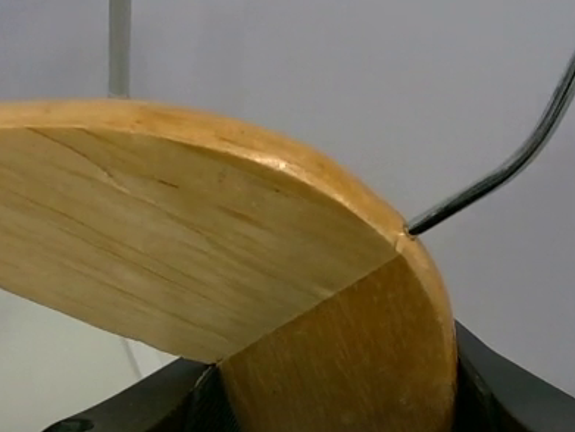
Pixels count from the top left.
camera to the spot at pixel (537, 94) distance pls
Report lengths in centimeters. I'd estimate 63.0 cm.
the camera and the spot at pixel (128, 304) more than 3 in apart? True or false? true
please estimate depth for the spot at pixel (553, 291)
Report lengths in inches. Estimated at 29.5 in.
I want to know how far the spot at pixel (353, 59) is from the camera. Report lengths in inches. I'd say 26.8 in.
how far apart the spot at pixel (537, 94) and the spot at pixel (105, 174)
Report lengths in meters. The distance is about 0.641 m.
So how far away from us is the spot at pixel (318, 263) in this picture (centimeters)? It's 9.2 cm away.
